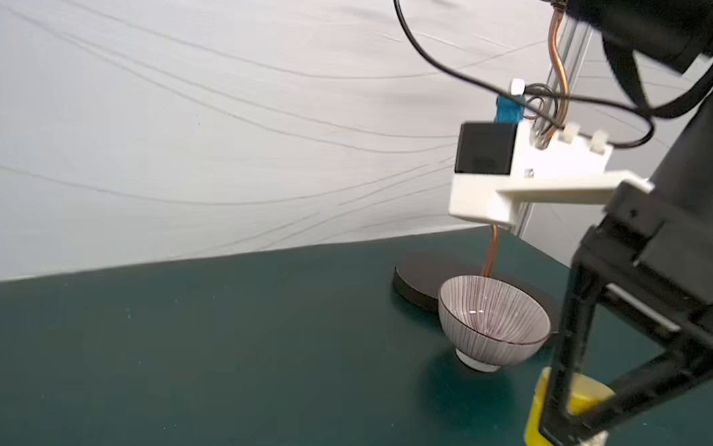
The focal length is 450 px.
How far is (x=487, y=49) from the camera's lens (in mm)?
665

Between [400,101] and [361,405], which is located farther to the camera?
[400,101]

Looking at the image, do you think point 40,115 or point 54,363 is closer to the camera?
point 54,363

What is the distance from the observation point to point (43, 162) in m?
0.441

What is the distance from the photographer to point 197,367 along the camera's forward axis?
14.75 inches

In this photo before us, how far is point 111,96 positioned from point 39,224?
0.430ft

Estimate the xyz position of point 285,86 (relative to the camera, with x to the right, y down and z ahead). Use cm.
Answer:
(-7.5, -14.0, 53.2)

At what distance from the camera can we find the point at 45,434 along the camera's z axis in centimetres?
30.1

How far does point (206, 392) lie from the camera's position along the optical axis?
1.156ft

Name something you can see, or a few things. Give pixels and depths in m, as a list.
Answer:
- green mat [250, 400]: 0.351 m

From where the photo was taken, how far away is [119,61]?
17.48 inches

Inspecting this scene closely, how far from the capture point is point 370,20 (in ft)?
1.825

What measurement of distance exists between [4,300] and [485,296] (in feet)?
1.438

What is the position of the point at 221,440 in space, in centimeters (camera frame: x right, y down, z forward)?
(-9.2, 14.3, 31.4)

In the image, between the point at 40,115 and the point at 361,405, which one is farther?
the point at 40,115

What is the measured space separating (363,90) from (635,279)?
481mm

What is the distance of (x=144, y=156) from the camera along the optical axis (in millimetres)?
482

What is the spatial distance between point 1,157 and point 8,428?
8.89 inches
